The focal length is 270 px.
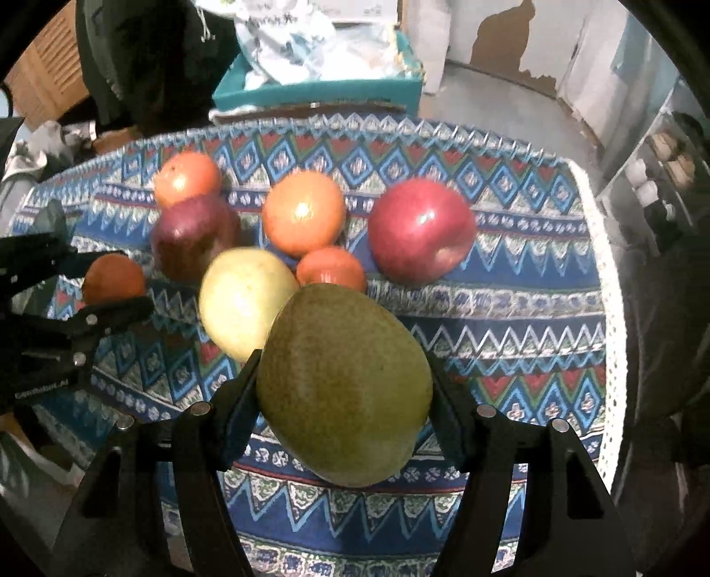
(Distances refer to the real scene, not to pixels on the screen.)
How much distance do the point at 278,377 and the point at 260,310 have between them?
0.215 feet

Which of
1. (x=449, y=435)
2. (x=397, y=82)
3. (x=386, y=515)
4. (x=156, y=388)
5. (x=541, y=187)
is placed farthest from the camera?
(x=397, y=82)

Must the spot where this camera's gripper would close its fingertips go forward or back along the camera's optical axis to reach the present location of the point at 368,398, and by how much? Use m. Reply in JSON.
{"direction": "back", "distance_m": 0.052}

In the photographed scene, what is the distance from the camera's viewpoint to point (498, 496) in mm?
41

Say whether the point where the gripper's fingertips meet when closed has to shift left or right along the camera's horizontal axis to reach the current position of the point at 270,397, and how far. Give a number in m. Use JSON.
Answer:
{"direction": "left", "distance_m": 0.026}

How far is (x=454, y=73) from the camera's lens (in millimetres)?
963

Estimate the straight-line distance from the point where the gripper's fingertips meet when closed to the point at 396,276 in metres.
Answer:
0.072

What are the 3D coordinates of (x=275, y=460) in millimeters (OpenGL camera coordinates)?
(-45, -114, -151)

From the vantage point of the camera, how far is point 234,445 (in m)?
0.070

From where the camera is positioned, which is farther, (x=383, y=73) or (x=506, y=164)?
(x=383, y=73)

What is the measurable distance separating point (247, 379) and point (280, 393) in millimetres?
18

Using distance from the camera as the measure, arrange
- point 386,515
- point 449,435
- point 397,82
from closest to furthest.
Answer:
point 449,435, point 386,515, point 397,82

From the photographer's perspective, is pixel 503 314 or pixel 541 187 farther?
pixel 541 187

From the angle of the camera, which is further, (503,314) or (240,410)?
(503,314)

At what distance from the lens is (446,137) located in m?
0.229

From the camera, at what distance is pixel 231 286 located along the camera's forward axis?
0.145 metres

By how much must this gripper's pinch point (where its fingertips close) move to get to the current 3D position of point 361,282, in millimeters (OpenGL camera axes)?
(11, 39, -46)

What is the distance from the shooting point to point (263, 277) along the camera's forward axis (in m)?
0.150

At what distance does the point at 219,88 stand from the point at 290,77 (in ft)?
0.420

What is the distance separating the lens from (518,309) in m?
0.181

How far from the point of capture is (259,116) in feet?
1.255

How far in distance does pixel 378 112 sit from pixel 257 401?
1.461 ft

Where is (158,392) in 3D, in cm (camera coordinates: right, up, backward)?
(-15.0, -8.5, -17.3)

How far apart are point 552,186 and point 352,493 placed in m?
0.321

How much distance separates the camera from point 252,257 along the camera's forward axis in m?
0.157

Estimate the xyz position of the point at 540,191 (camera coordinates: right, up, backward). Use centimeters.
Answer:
(19.7, 9.5, -20.9)

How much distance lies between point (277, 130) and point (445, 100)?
0.979m
